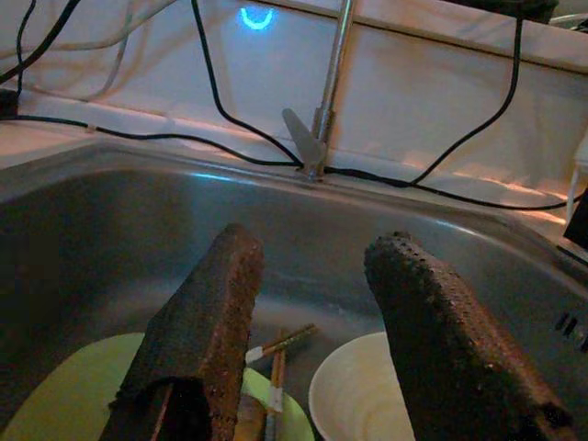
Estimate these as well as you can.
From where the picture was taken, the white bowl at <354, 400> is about 37.1 cm away.
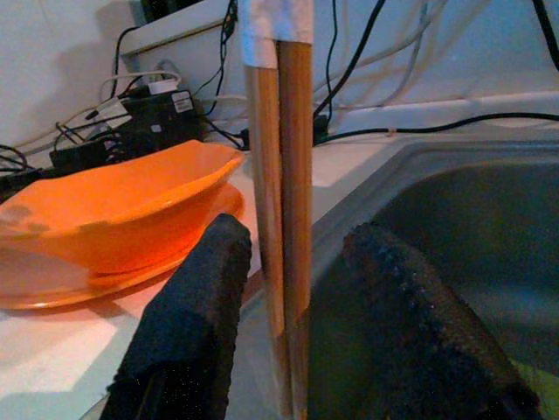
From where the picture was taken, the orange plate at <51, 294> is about 24.5 cm away.
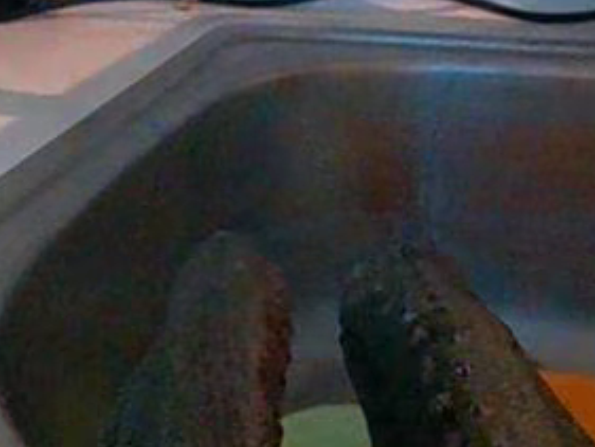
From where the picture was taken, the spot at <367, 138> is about 47.1 cm away.
